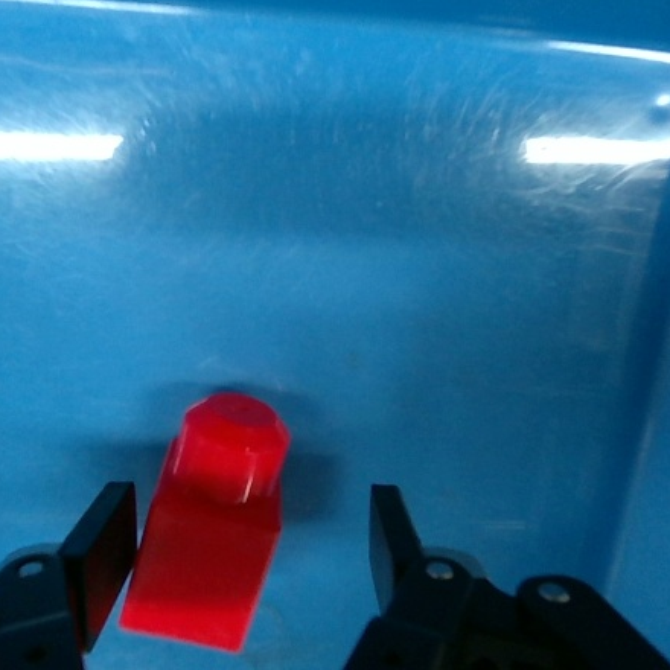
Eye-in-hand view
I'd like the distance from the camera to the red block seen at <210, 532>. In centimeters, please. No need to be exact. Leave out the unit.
13
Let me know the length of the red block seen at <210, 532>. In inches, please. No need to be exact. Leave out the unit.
2
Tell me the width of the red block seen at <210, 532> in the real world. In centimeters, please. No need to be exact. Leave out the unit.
3
